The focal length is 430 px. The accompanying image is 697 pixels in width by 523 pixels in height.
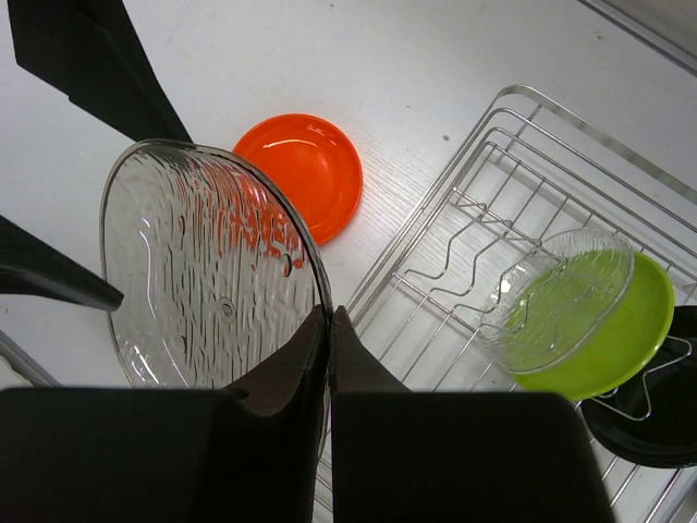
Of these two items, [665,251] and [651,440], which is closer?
[651,440]

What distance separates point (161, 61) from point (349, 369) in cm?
53.6

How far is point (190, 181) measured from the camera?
175 mm

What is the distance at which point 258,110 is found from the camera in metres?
0.484

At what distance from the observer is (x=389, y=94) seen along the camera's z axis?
0.475 m

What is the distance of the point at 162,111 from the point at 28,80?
48.5cm

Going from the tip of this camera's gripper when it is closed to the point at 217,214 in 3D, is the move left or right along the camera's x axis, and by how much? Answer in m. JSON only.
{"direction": "left", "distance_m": 0.048}

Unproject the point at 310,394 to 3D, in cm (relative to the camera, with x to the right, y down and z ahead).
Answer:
(-0.7, 2.2, 7.5)

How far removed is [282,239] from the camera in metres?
0.161

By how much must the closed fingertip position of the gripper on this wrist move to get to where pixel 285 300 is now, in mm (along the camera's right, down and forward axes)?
(-18, -4, 19)

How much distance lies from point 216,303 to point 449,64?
40.8 cm

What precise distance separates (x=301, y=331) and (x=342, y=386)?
38mm

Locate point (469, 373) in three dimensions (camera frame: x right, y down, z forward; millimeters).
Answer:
(125, 109, 440)

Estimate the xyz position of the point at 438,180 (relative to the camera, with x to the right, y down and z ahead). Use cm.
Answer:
(9.7, -9.5, 46.2)

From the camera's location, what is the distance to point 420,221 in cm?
45.9

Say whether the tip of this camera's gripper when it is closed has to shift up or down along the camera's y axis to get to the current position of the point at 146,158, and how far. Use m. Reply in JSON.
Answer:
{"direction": "up", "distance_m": 0.063}

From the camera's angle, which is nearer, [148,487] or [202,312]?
[148,487]

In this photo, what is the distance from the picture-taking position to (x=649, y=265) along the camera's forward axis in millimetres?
335

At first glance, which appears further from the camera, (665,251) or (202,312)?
(665,251)

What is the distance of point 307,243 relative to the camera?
0.502 ft

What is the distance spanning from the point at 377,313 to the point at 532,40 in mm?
347

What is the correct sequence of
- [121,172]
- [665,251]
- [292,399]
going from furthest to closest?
1. [665,251]
2. [121,172]
3. [292,399]

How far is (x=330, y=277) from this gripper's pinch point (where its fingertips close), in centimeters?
31.2

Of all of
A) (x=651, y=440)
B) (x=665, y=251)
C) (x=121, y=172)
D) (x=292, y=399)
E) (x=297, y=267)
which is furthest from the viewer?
(x=665, y=251)

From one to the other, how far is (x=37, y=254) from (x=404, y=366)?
366mm

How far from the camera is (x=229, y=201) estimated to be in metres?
0.169

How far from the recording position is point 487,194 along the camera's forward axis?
1.496 ft
